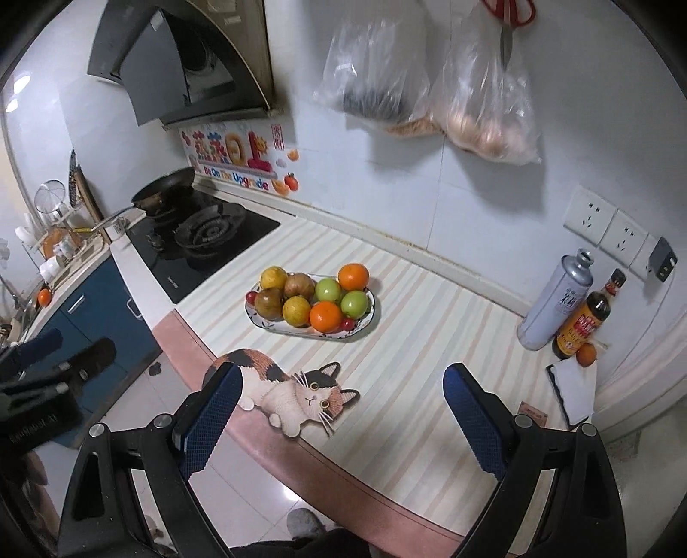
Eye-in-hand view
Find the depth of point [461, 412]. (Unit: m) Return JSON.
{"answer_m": 0.095}
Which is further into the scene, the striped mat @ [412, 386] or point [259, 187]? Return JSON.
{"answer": "point [259, 187]"}
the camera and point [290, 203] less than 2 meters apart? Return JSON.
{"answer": true}
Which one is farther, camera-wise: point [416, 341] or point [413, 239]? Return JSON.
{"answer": "point [413, 239]"}
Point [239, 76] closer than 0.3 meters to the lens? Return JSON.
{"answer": false}
